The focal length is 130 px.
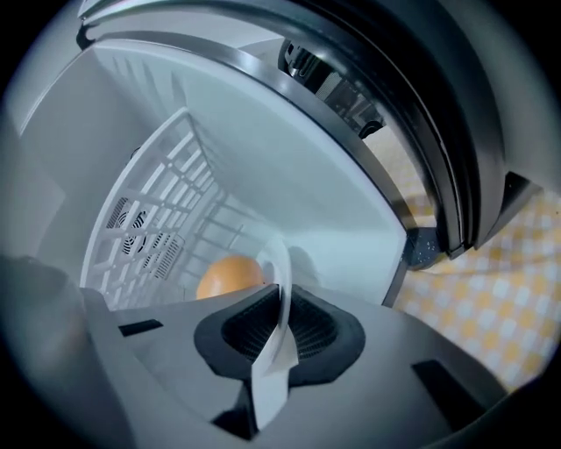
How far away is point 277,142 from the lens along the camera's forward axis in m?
0.06

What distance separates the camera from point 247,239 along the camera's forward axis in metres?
0.24

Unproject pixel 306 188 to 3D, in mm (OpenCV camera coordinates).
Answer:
(17, -23, 88)

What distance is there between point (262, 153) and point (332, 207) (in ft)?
0.20

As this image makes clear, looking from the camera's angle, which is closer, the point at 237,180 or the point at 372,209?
the point at 372,209

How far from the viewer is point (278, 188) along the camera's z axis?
0.11 meters

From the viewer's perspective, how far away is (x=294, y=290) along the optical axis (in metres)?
0.09

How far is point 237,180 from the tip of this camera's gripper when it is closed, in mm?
116

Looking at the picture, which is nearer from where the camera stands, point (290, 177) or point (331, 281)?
point (290, 177)

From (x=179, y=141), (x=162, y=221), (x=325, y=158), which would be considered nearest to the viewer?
(x=325, y=158)

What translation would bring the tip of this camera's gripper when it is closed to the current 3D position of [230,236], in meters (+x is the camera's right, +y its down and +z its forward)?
(-0.084, -0.027, 0.125)

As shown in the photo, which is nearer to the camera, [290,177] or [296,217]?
[290,177]

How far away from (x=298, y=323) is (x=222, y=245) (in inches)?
7.40

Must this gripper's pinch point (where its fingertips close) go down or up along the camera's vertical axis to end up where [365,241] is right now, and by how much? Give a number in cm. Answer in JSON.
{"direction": "up", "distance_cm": 3.8}

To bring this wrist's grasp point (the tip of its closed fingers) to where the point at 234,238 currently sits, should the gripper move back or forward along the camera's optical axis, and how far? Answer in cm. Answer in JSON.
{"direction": "forward", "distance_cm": 12.6}

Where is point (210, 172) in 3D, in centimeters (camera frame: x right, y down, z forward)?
(-10.1, -7.2, 17.2)

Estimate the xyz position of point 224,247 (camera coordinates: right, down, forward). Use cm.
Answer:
(-10.2, 4.6, 22.7)

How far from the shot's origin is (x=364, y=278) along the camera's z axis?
8.4cm

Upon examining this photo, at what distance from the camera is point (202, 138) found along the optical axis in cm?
9.2

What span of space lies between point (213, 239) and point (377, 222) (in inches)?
9.34

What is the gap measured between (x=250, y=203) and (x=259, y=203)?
0.03m

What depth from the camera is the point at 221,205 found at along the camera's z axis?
226 mm

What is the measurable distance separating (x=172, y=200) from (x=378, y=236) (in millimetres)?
197

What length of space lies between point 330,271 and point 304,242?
0.06 metres

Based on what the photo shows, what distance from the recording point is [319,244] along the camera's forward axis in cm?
14.5

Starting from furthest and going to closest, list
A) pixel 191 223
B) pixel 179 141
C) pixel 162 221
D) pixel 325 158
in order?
pixel 191 223
pixel 162 221
pixel 179 141
pixel 325 158

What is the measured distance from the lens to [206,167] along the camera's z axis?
0.15 m
